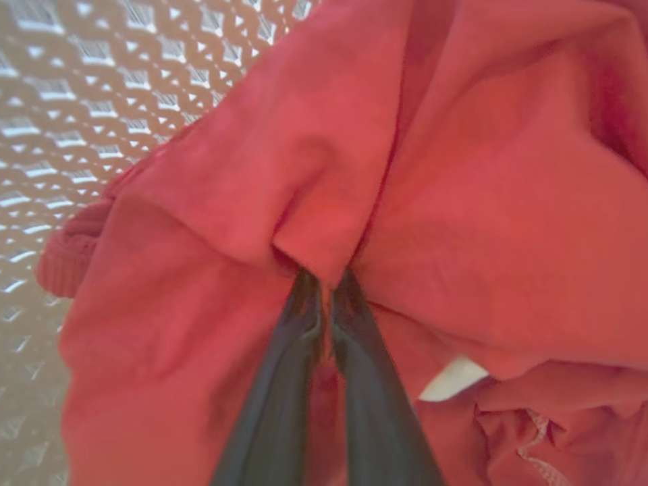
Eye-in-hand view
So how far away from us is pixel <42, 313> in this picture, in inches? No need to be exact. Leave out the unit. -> 5
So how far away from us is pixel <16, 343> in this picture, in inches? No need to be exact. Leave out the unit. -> 5
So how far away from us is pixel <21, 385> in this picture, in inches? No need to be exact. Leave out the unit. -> 5
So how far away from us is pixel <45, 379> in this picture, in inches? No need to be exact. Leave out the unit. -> 5
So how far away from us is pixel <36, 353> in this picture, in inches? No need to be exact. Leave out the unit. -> 5
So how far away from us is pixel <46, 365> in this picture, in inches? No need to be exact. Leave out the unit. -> 5
